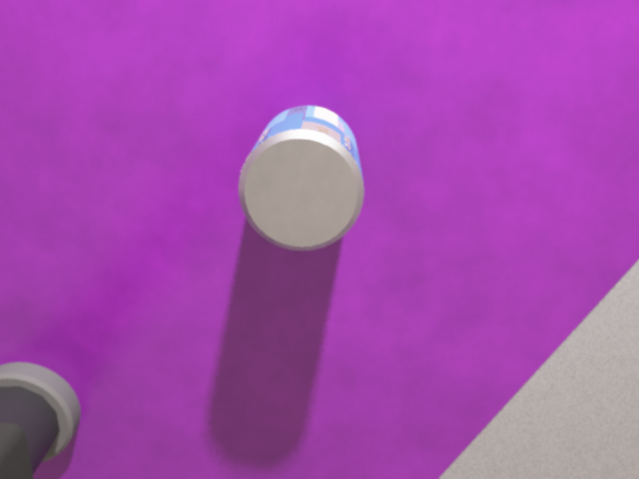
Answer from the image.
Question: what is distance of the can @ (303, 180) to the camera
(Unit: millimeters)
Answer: approx. 363 mm

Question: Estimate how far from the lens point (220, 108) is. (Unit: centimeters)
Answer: approx. 46.0 cm

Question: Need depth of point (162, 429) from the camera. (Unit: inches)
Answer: approx. 21.9 in

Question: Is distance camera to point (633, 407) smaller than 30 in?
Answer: no

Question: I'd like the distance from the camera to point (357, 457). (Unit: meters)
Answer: approx. 0.562 m

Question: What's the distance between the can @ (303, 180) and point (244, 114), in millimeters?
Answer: approx. 122 mm

